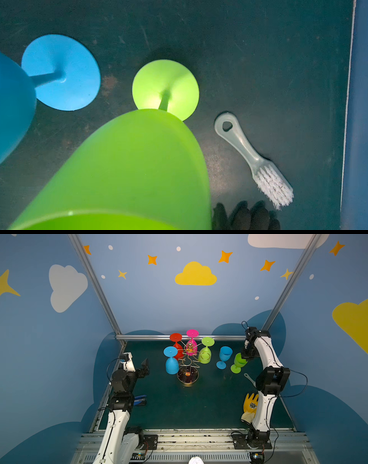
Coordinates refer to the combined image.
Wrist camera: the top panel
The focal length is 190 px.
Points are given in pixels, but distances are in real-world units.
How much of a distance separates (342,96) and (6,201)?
45.3 cm

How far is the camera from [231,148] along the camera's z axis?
0.251 metres

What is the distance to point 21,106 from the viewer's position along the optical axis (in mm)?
119

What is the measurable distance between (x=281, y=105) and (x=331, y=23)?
10.7 cm

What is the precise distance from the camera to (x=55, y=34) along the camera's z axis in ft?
0.679

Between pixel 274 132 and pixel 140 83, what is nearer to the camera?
pixel 140 83

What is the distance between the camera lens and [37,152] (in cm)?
24.9

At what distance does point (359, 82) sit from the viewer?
9.65 inches

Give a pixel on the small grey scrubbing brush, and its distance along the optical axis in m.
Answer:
[254,156], 0.250 m

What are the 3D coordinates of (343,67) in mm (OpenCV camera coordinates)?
(208, -57, 217)

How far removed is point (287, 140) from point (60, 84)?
0.285m

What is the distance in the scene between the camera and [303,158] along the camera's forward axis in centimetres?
25.8

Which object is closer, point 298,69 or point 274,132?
point 298,69

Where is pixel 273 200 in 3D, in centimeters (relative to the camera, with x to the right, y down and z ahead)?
(13.1, 11.5, 26.2)

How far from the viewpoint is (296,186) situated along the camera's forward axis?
273 millimetres

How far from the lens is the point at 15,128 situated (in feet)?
0.384

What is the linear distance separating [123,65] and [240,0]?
0.476 feet

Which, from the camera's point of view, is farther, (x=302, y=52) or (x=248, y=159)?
(x=248, y=159)
